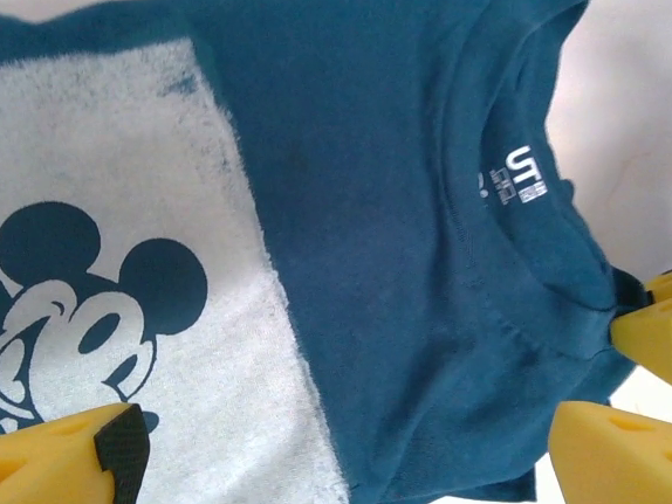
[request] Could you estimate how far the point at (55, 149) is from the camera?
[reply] Estimated at 5.6 in.
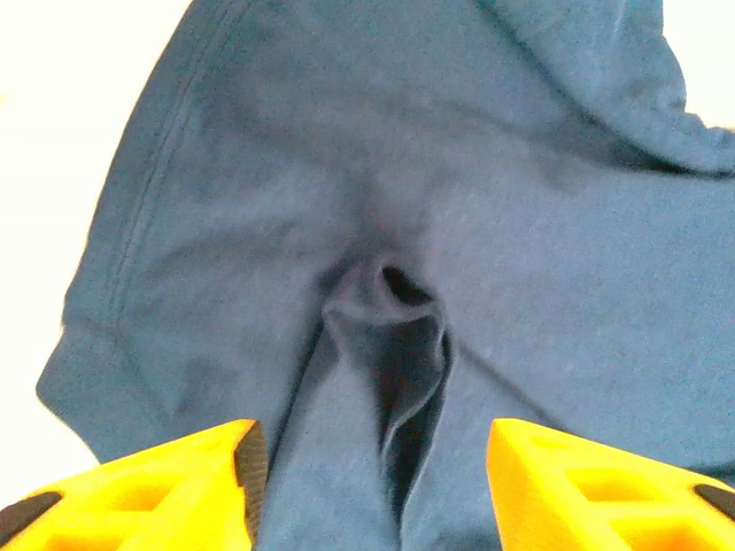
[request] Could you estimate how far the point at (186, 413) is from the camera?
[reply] Estimated at 6.0 in.
